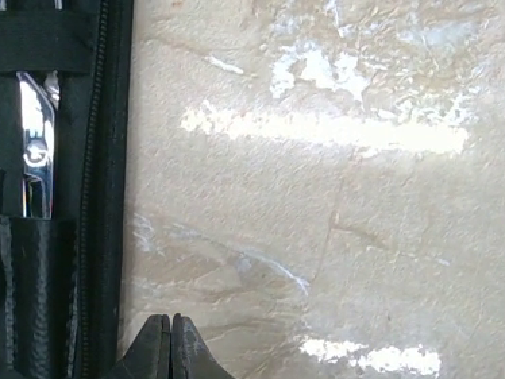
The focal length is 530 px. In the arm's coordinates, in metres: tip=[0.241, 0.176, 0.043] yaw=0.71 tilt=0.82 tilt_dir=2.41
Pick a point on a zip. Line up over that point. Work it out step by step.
Zip: at (104, 19)
Where the gripper would land: (186, 310)
Gap right in the image ≈ -0.023 m
Gap up in the image ≈ 0.092 m
Image right, in the arm's axes = (cos(yaw), sin(yaw)) = (cos(0.71), sin(0.71)) = (0.758, 0.652)
Image up, in the arm's axes = (-sin(yaw), cos(yaw)) = (-0.652, 0.758)
Move = gap right × image right + gap up × image up = -0.023 × (0.758, 0.652) + 0.092 × (-0.652, 0.758) = (-0.077, 0.055) m
Goal = tip + move = (0.241, 0.176) + (-0.077, 0.055) = (0.164, 0.231) m
Length of the move = √((-0.077)² + 0.055²) = 0.095 m
Lined up already (within 0.02 m)? 0.095 ≥ 0.02, so no
